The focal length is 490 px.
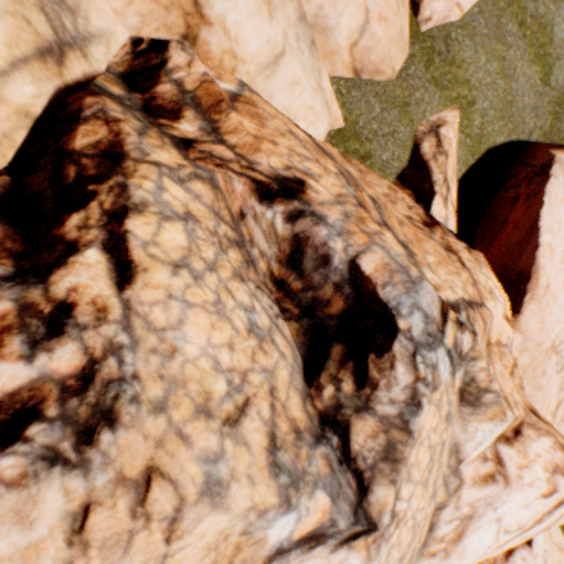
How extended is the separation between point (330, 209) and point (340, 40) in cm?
508

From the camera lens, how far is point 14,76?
4.11 m

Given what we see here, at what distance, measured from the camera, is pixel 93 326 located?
3014 millimetres

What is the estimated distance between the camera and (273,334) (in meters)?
4.21

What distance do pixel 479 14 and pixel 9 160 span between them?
9991 mm

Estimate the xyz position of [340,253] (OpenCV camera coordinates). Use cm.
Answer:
(51, -25, 455)

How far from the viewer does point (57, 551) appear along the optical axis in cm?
263

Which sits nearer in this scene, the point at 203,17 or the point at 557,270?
the point at 203,17

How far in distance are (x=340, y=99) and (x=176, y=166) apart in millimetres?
5456

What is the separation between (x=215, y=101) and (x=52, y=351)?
331 centimetres

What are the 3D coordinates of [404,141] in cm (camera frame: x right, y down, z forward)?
(213, -251, 905)

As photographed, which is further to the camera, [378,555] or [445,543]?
[445,543]

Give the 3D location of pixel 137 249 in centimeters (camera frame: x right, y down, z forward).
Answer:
(-105, -24, 343)

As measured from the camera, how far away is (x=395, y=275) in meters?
4.64

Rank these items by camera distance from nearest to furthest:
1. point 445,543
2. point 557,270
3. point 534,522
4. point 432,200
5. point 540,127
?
point 445,543 → point 534,522 → point 432,200 → point 557,270 → point 540,127

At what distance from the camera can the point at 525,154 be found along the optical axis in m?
10.8

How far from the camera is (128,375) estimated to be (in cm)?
296

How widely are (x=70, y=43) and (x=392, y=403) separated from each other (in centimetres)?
468

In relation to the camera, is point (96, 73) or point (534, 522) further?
point (534, 522)

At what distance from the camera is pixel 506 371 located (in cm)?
775

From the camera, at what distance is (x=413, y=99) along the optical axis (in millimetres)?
9295

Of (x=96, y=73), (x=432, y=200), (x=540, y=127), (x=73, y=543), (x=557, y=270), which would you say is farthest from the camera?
(x=540, y=127)

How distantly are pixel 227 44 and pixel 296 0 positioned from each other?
1.89 metres
